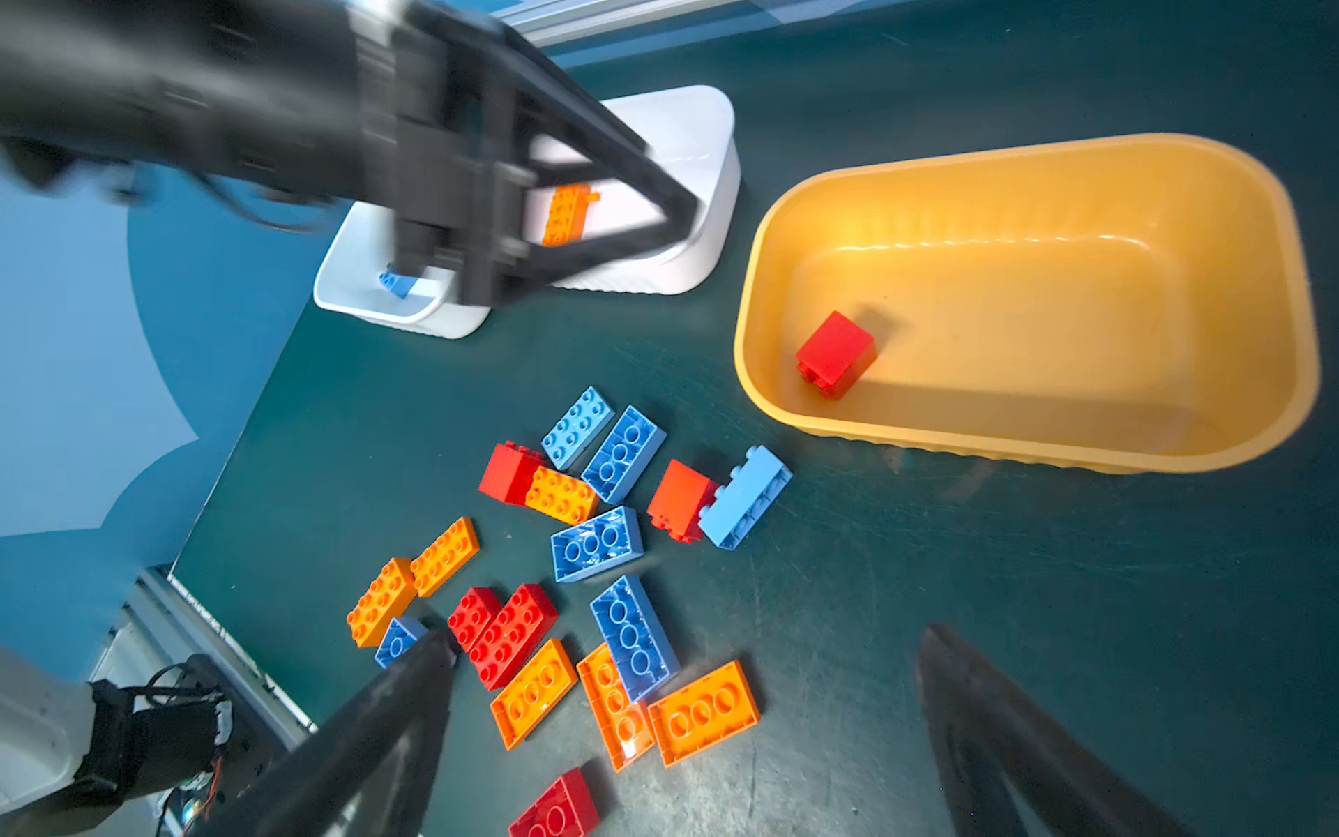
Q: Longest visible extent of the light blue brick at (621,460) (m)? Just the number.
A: 0.067
